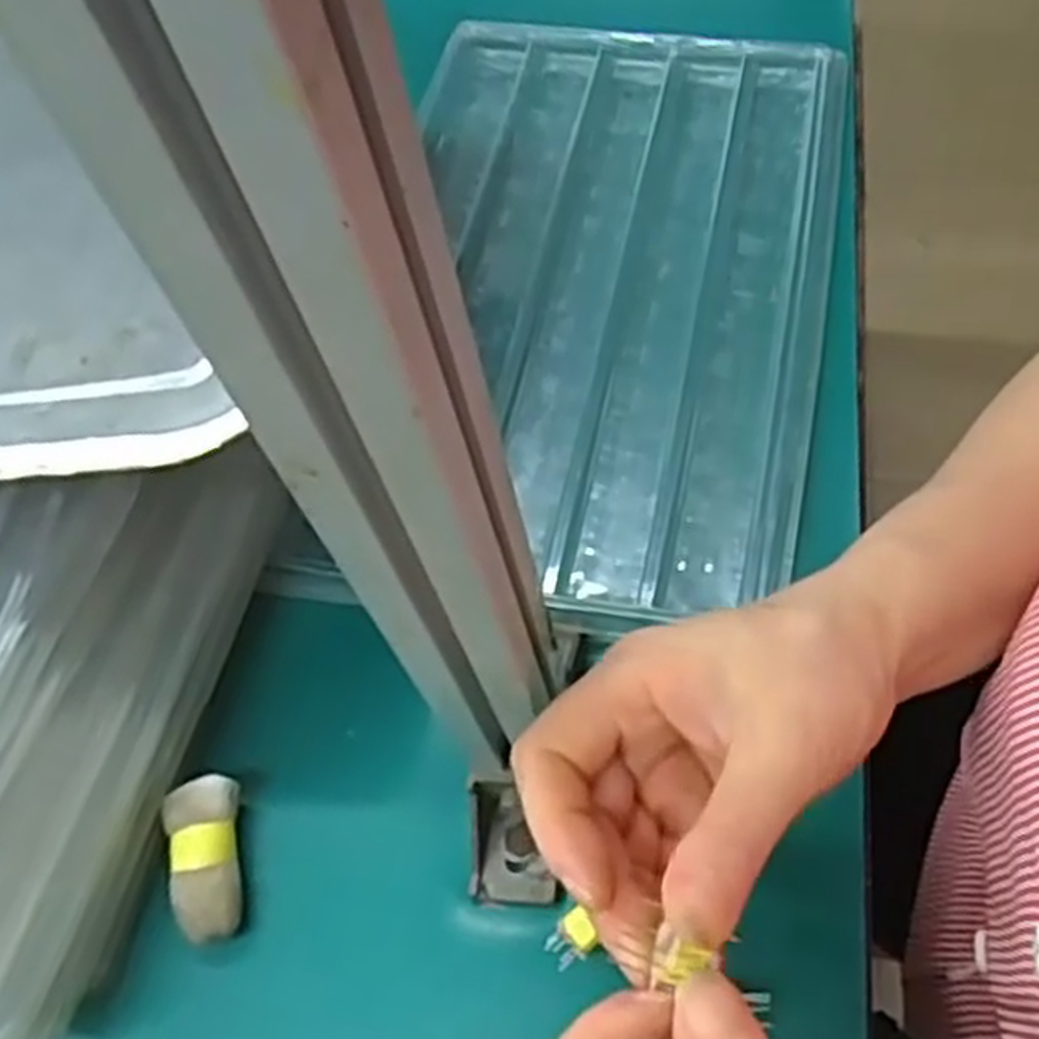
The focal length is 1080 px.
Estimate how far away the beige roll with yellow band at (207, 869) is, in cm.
35.9
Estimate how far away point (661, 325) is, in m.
0.48
